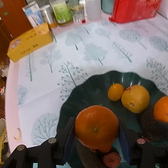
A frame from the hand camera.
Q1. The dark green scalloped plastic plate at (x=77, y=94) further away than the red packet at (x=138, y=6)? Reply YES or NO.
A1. NO.

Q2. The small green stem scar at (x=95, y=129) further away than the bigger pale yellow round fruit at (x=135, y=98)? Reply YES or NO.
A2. NO.

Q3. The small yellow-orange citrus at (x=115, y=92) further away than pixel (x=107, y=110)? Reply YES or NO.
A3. YES.

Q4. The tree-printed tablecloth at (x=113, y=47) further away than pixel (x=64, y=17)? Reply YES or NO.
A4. NO.

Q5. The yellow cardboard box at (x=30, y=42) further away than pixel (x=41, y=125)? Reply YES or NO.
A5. YES.

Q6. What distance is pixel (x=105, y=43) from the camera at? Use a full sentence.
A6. Pixel (x=105, y=43) appears at a camera distance of 32.1 cm.

